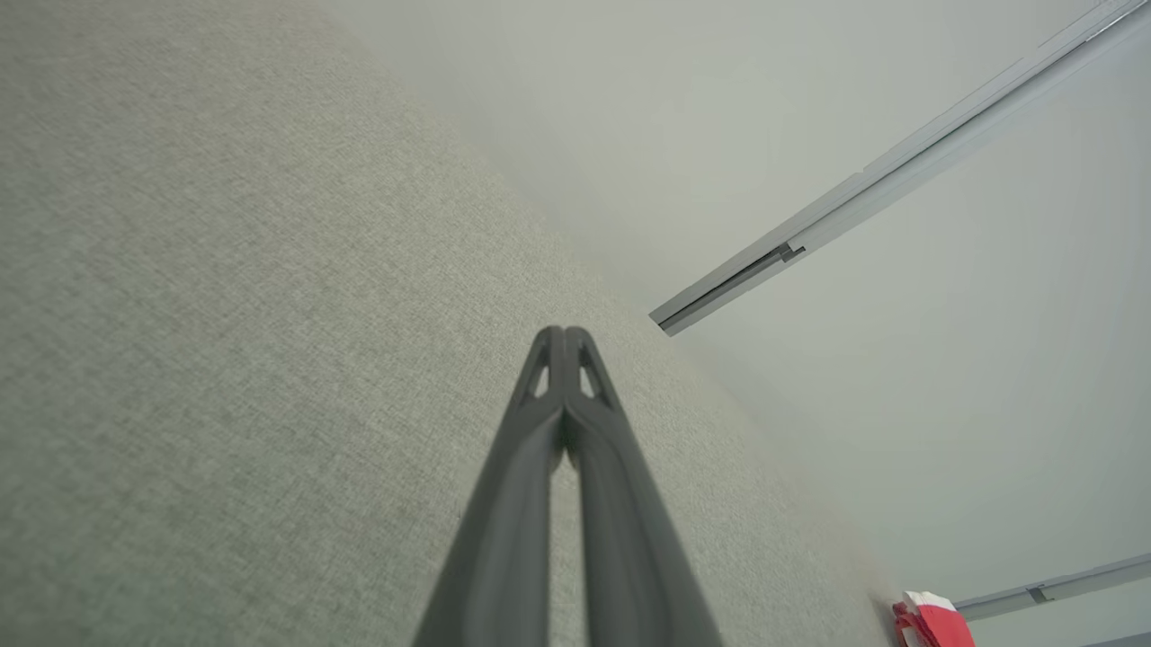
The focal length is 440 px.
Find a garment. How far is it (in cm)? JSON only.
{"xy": [931, 619], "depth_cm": 40.6}
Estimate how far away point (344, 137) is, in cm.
25.2
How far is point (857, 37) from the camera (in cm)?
52.1
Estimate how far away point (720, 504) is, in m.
0.313
